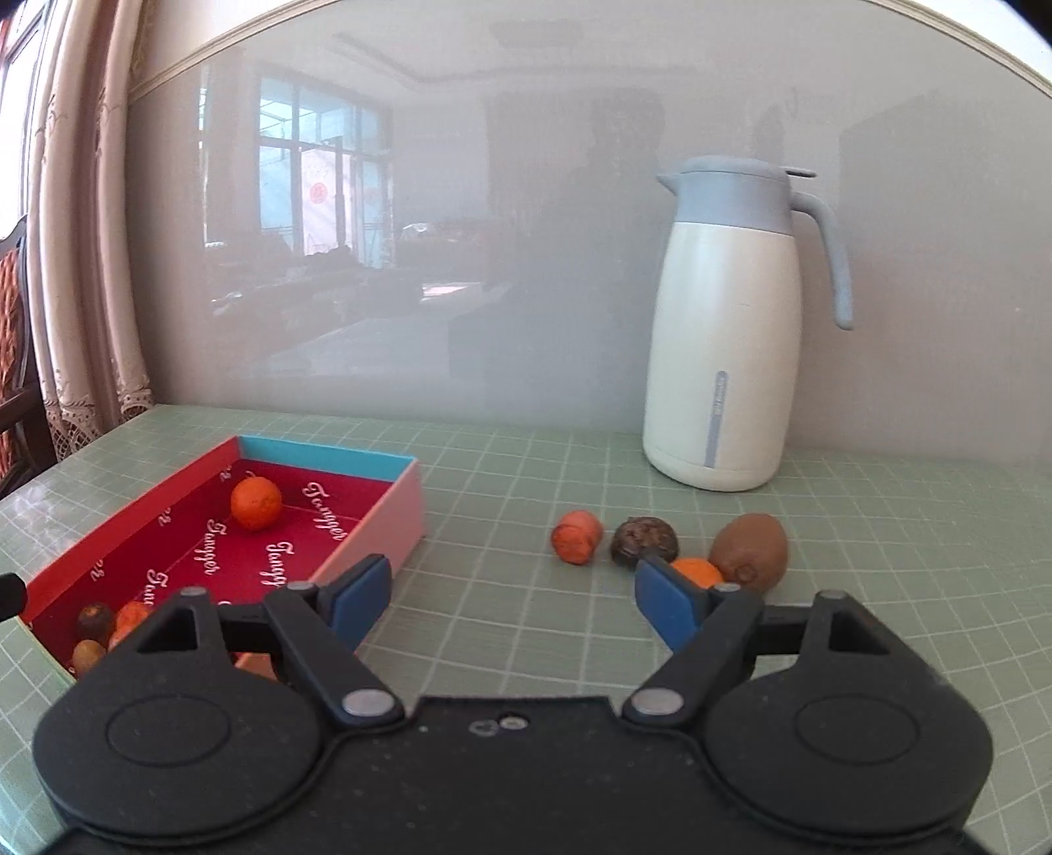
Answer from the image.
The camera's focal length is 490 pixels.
Compared to the small orange-red fruit at [577, 537], does the red-lined box at [395, 513] lie to the left or the right in this wrist-camera image?
Left.
To get the white thermos jug at [724, 329] over to the red-lined box at [395, 513], would it have to go right or left in the image?
Left.
Keeping the dark wrinkled fruit at [645, 541] where it is, which way must the red-lined box at [395, 513] be moved to reach it, right or left?
Right.
What is the camera-frame offset (left/right, up/down, forward/back) of the dark wrinkled fruit at [645, 541] relative to the kiwi at [750, 551]? Give it in inches.
Left 1.9 inches, up 0.0 inches, forward 1.5 inches.
With the gripper camera view in mind, would the small orange-red fruit at [577, 537] be wider than 1.9 inches? Return a boolean.
False
Which way, up or down in the image, would the kiwi at [750, 551] have to slide to end up at the white thermos jug at [724, 329]?
Up.
